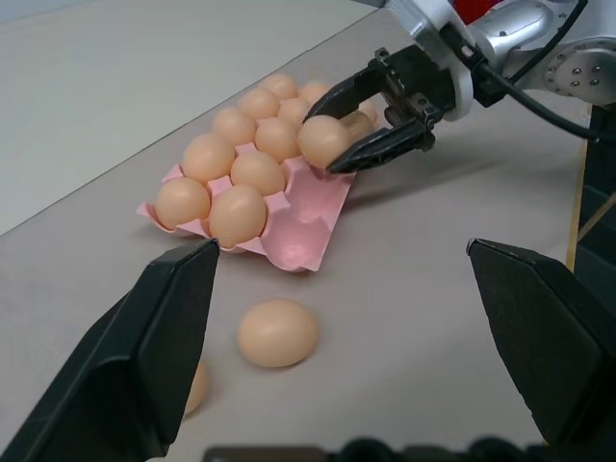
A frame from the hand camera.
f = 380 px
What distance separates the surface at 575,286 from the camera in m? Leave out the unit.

0.071

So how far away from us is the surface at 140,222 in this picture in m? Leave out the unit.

0.298

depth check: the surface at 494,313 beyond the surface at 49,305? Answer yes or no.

No

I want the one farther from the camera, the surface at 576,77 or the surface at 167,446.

surface at 576,77

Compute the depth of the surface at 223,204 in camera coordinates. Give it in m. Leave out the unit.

0.260

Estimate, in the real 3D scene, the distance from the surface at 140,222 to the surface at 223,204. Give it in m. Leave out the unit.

0.085

